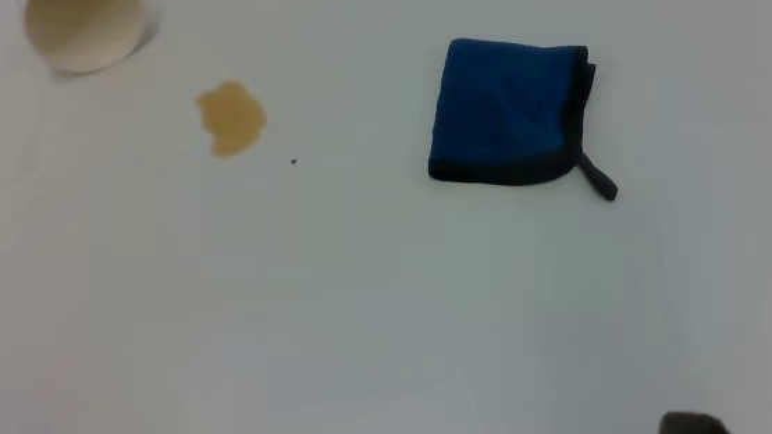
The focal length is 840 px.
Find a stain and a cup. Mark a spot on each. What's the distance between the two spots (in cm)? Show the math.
Stain: pixel (231, 120), depth: about 61.6 cm
Cup: pixel (81, 13), depth: about 62.9 cm
Gap in the image plane: about 13.8 cm
Depth gap = 62.9 - 61.6 = 1.3 cm
Straight-line distance = sqrt(gap in the image plane^2 + depth gap^2) = sqrt(13.8^2 + 1.3^2) = 13.9 cm
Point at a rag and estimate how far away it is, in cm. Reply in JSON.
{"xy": [504, 110], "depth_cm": 59.6}
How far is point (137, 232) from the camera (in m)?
0.567
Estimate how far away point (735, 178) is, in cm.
57.3
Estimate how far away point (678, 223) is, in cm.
55.6
